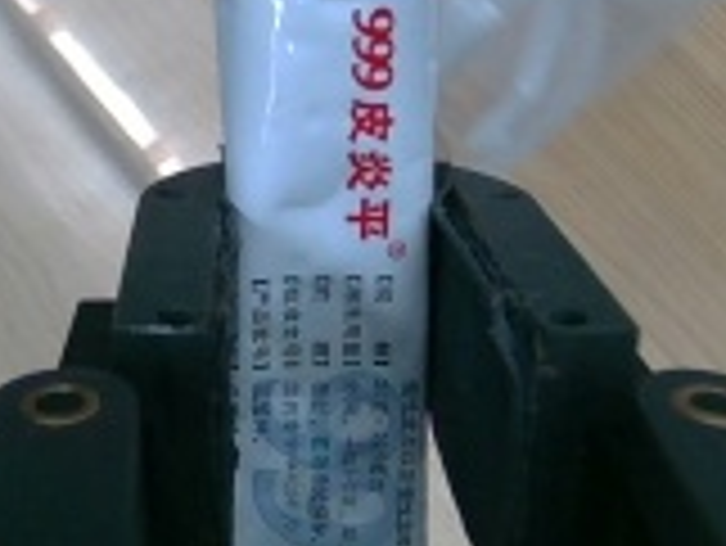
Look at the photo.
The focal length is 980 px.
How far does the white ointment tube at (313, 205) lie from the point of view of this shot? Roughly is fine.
9 centimeters.

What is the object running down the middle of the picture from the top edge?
It is a white tube with red and dark printed text.

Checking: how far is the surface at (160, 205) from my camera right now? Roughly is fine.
9 centimeters.

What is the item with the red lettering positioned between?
The two black gripper jaws

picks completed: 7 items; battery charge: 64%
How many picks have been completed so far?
7 items

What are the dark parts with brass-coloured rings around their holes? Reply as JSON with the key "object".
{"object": "gripper jaws"}

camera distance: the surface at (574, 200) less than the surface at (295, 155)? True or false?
False.

